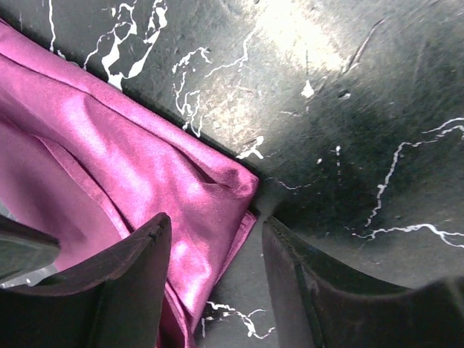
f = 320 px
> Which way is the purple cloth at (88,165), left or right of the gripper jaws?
Left.
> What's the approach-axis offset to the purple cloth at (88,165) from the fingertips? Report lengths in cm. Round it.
4 cm.
